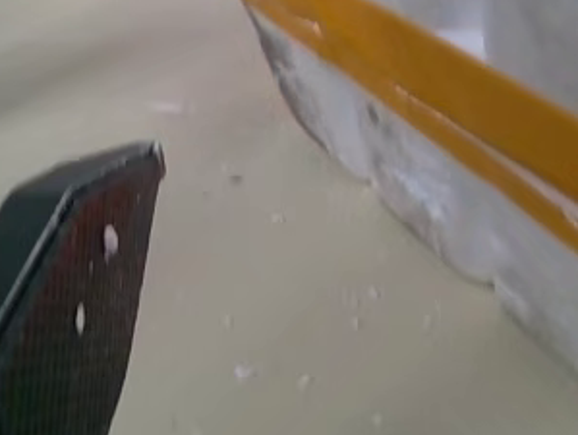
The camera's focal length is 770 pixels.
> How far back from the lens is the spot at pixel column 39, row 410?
6.8 cm
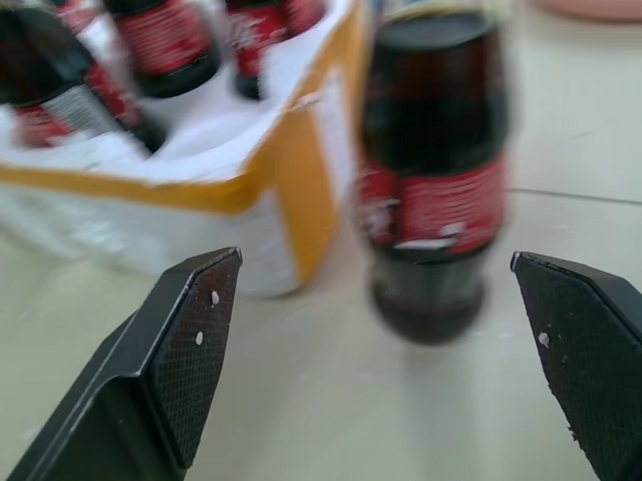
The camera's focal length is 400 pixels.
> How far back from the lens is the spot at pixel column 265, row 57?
20.4 cm
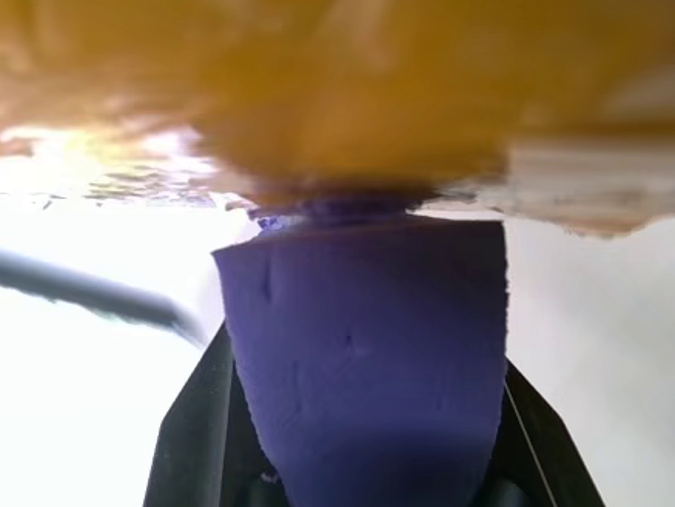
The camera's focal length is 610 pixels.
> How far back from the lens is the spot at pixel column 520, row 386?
7.6 cm
